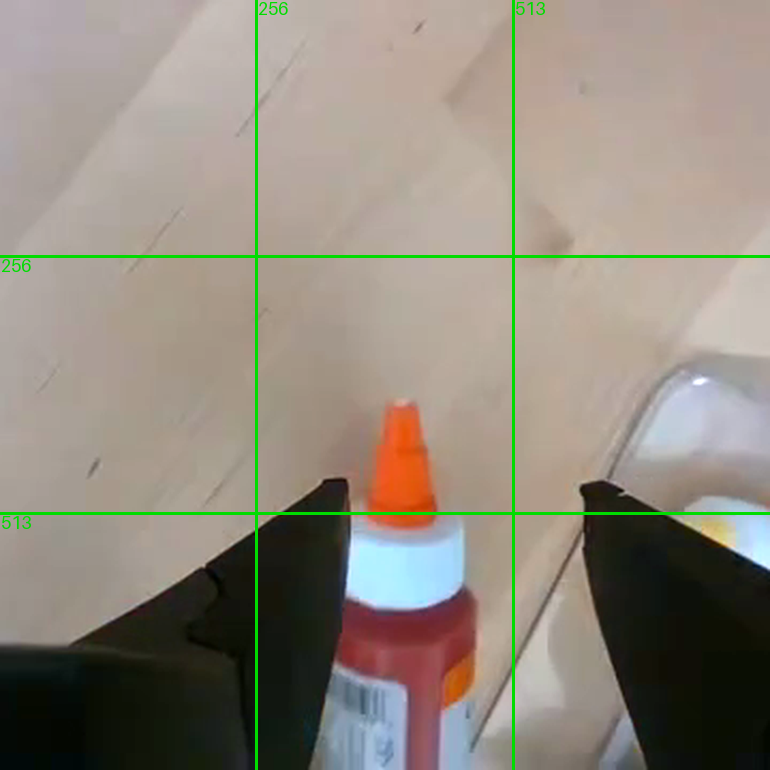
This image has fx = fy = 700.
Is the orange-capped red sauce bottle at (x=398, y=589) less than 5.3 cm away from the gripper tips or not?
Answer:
Yes
